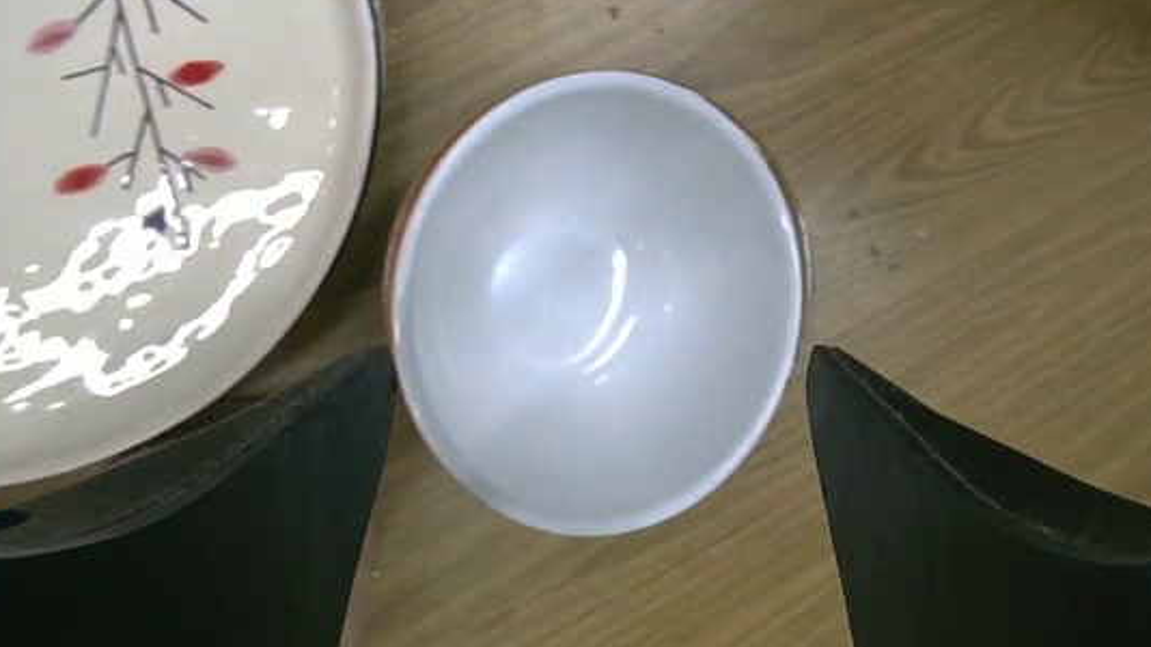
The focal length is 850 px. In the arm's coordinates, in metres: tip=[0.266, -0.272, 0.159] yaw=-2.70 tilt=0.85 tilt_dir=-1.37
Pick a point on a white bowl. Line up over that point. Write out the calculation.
White bowl: at (598, 283)
Spot straight below the gripper: (519, 301)
Error right in the image: about 0.025 m
Error up in the image: about 0.005 m
Image right, in the arm's axes = (cos(yaw), sin(yaw)) = (cos(-2.70), sin(-2.70)) = (-0.904, -0.427)
Image up, in the arm's axes = (-sin(yaw), cos(yaw)) = (0.427, -0.904)
Move = error right * image right + error up * image up = 0.025 * (-0.904, -0.427) + 0.005 * (0.427, -0.904) = (-0.020, -0.015) m
New position = tip + move = (0.266, -0.272) + (-0.020, -0.015) = (0.246, -0.287) m
Length of the move = sqrt((-0.020)^2 + (-0.015)^2) = 0.025 m
Lined up already (within 0.02 m)? 0.025 >= 0.02, so no
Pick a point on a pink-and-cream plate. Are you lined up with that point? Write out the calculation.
Pink-and-cream plate: at (162, 50)
Spot straight below the gripper: (519, 301)
Error right in the image: about -0.093 m
Error up in the image: about 0.070 m
Image right, in the arm's axes = (cos(yaw), sin(yaw)) = (cos(-2.70), sin(-2.70)) = (-0.904, -0.427)
Image up, in the arm's axes = (-sin(yaw), cos(yaw)) = (0.427, -0.904)
Move = error right * image right + error up * image up = -0.093 * (-0.904, -0.427) + 0.070 * (0.427, -0.904) = (0.114, -0.024) m
New position = tip + move = (0.266, -0.272) + (0.114, -0.024) = (0.380, -0.296) m
Length of the move = sqrt(0.114^2 + (-0.024)^2) = 0.116 m
Lined up (within 0.02 m)? 0.116 >= 0.02, so no
